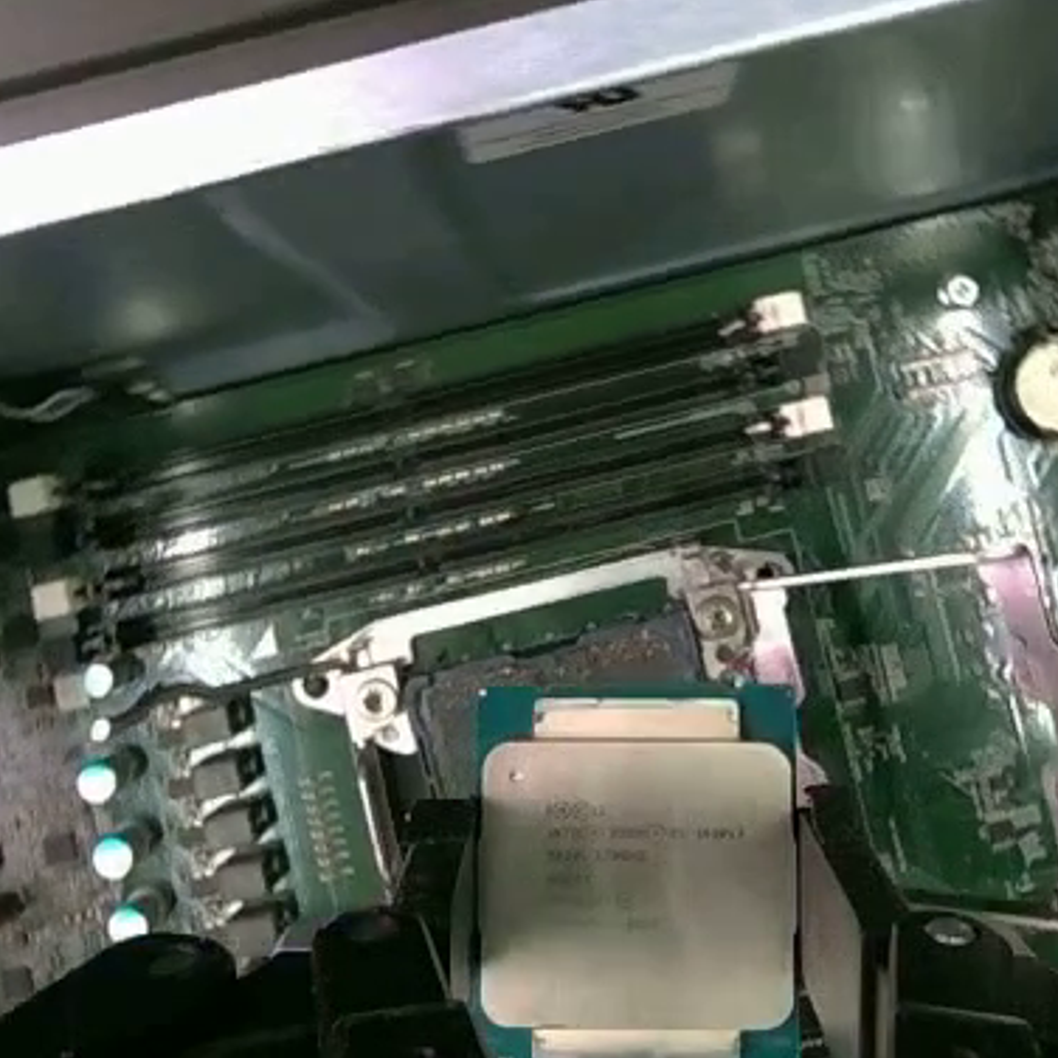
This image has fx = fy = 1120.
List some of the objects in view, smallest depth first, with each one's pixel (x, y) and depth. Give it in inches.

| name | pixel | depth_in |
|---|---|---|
| silver cylindrical capacitor | [119, 851] | 8.5 |
| silver cylindrical capacitor | [99, 780] | 8.6 |
| metal CPU socket bracket | [744, 634] | 8.7 |
| silver cylindrical capacitor | [147, 907] | 8.8 |
| black cable | [167, 693] | 8.9 |

